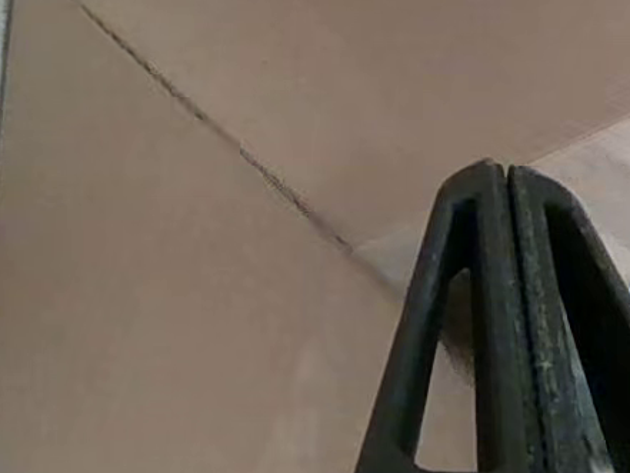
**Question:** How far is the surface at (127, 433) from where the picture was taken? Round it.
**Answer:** 16 centimetres

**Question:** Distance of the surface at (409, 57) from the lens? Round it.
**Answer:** 16 centimetres

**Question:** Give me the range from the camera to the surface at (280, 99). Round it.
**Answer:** 14 centimetres

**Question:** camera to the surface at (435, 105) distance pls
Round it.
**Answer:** 15 centimetres

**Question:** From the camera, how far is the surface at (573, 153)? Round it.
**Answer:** 15 centimetres

